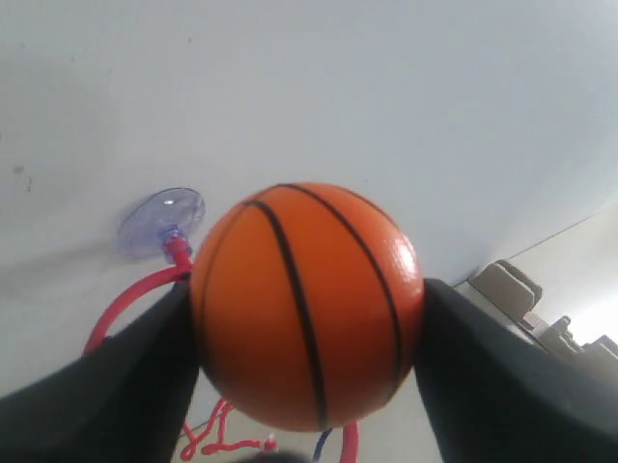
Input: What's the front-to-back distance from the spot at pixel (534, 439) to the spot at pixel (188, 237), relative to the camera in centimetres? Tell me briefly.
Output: 15.0 cm, approximately.
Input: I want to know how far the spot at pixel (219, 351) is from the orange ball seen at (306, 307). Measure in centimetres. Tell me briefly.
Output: The distance is about 2.1 cm.
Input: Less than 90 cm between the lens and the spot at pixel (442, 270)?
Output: Yes
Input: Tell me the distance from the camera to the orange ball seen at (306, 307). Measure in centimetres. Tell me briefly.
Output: Looks like 9.4 cm.
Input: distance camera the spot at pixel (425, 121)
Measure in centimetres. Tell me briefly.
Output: Its depth is about 28.3 cm.
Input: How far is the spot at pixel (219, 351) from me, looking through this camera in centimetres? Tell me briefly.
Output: Roughly 9.9 cm from the viewpoint.
